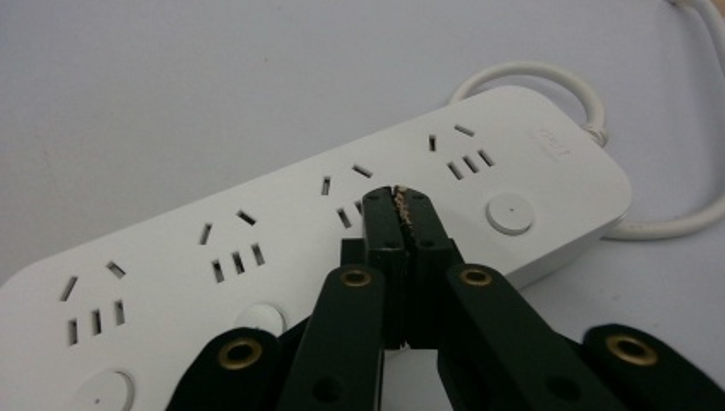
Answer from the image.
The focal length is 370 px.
Operator: If the round button seen at (510,211) is handed over to where the power strip seen at (214,249) sits, which way does it travel in the image, right or left?
(A) right (B) left
Robot: B
Operator: False or true: from the camera, it is false that the round button seen at (510,211) is right of the power strip seen at (214,249)?
(A) true (B) false
Robot: B
